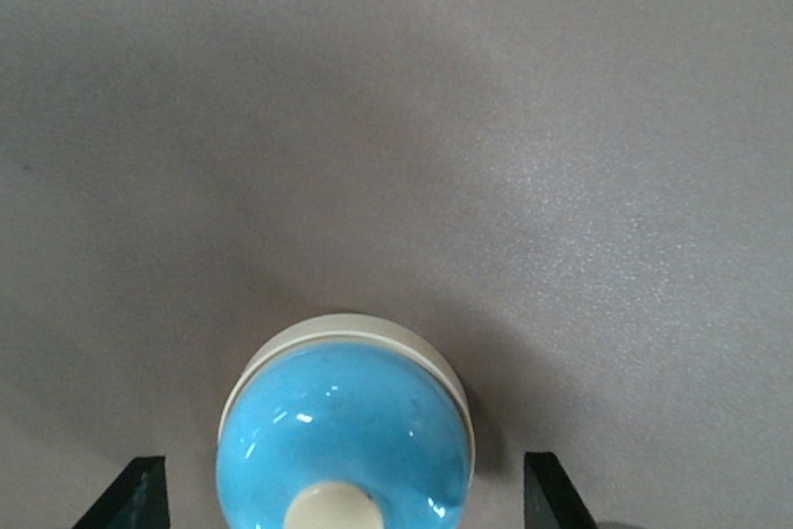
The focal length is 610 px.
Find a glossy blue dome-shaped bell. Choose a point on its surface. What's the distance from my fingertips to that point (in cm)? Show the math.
Where the fingertips would meet: at (345, 465), depth ~ 16.4 cm
Glossy blue dome-shaped bell: at (344, 477), depth ~ 12.1 cm
Forward = object depth - fingertip depth = 12.1 - 16.4 = -4.3 cm
Right of the fingertips ~ 0.3 cm
Down from the fingertips ~ -1.3 cm
Straight-line distance = sqrt(forward**2 + right**2 + down**2) = sqrt((-4.3)**2 + 0.3**2 + (-1.3)**2) = 4.5 cm
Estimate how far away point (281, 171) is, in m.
0.150
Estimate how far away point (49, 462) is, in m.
0.163
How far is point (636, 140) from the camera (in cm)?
14.7
